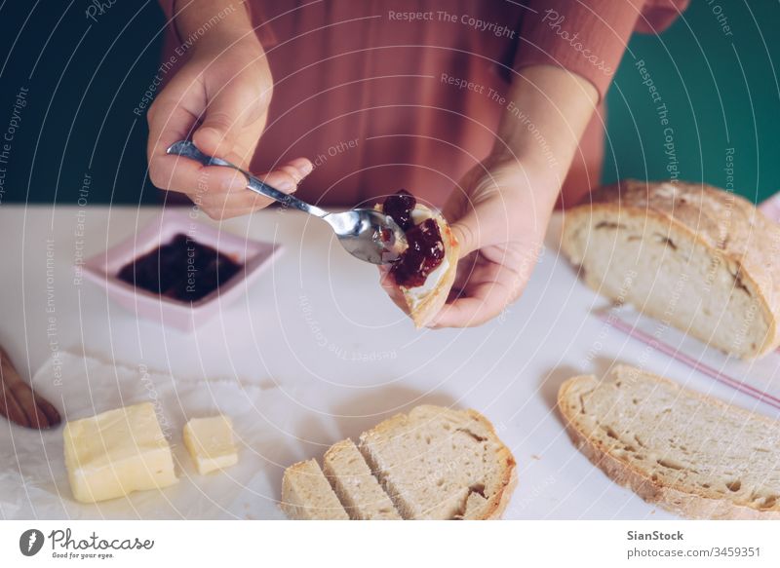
<question>Report the longest visible dimension of the metal spoon at (x=346, y=224).</question>
<answer>15.5 cm.</answer>
<question>teleop here, will the pink square dish at (x=165, y=235) fit between the pads at 3.4 cm open?</question>
<answer>No.</answer>
<question>What is the real-world size of the pink square dish at (x=165, y=235) at its longest?</question>
<answer>12.9 cm.</answer>
<question>the butter cube at (x=117, y=454), width</question>
<answer>5.7 cm.</answer>
